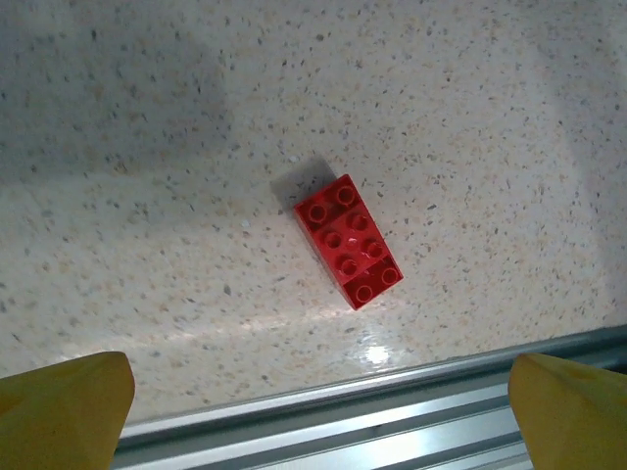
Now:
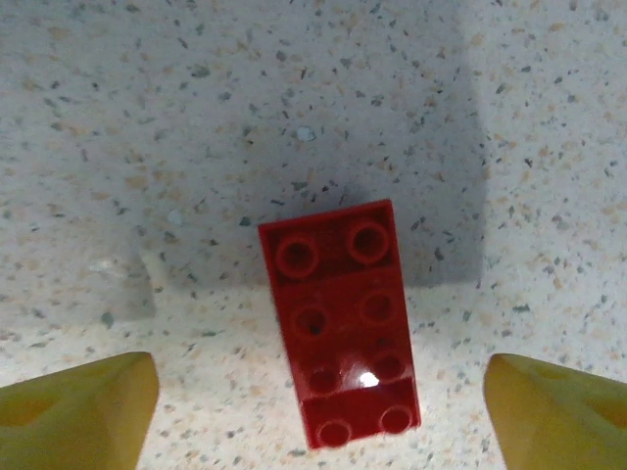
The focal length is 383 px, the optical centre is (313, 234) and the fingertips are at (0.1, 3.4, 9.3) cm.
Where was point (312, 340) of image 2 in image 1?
[337, 249]
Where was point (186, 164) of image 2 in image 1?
[243, 194]
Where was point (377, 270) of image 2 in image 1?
[354, 207]
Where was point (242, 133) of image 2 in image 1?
[264, 169]
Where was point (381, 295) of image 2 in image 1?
[360, 217]
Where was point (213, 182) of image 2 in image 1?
[258, 198]
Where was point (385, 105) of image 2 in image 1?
[326, 131]
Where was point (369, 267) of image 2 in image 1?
[350, 207]
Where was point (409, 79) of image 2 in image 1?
[333, 115]
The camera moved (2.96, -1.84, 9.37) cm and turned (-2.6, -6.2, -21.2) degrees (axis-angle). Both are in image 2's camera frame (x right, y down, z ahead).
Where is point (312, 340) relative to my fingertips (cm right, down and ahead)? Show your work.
Match in image 1: (337, 249)
Lens distortion: small
Without the rotation = (337, 249) rotated by (2.6, 6.2, 21.2) degrees = (374, 247)
Parallax in y = 247 − 340 = -93 px
Pixels from centre = 247 − 234 = 13 px
Depth = (focal length × move down − pixels from centre × move ahead) ÷ parallax = (383 × (-1.84) − 13 × 9.37) ÷ (-93) = (-704.72 − 121.81) ÷ (-93) = -826.53 ÷ (-93) = 8.9 cm
Right of the camera = (x − centre x) × depth ÷ focal length = (312 − 313) × 8.9 ÷ 383 = 0.0 cm
Down from the camera = (y − centre y) × depth ÷ focal length = (340 − 234) × 8.9 ÷ 383 = 2.5 cm
From the fingertips = (right, down, depth) − fingertips = (0.0, 2.5, 8.9) − (0.1, 3.4, 9.3) = (-0.1, -0.9, -0.4) cm
Between the fingers? maybe
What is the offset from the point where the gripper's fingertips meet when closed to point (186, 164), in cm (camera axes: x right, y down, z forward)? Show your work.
Match in image 1: (243, 194)
Lens distortion: small
Without the rotation = (243, 194) rotated by (2.6, 6.2, 21.2) degrees = (306, 162)
Parallax in x = 306 − 186 = 120 px
Pixels from centre = 306 − 313 = -7 px
Depth = (focal length × move right − pixels from centre × move ahead) ÷ parallax = (383 × 2.96 − (-7) × 9.37) ÷ 120 = (1133.68 − (-65.59)) ÷ 120 = 1199.27 ÷ 120 = 10.0 cm
Right of the camera = (x − centre x) × depth ÷ focal length = (186 − 313) × 10.0 ÷ 383 = -3.3 cm
Down from the camera = (y − centre y) × depth ÷ focal length = (164 − 234) × 10.0 ÷ 383 = -1.8 cm
From the fingertips = (right, down, depth) − fingertips = (-3.3, -1.8, 10.0) − (0.1, 3.4, 9.3) = (-3.4, -5.2, 0.7) cm
Between the fingers? no
